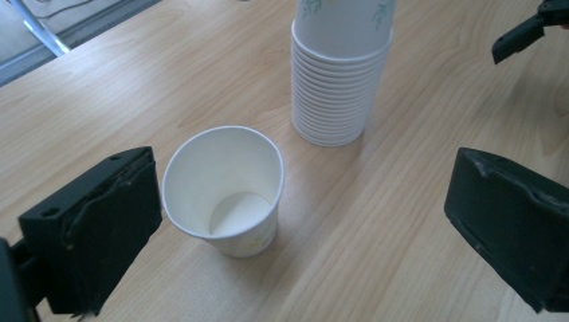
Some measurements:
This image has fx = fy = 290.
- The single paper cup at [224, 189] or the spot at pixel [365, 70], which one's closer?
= spot at pixel [365, 70]
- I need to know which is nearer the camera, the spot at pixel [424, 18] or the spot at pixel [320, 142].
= spot at pixel [320, 142]
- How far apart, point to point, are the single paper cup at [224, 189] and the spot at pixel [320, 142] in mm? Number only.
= 96
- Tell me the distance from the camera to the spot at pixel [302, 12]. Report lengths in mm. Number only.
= 184
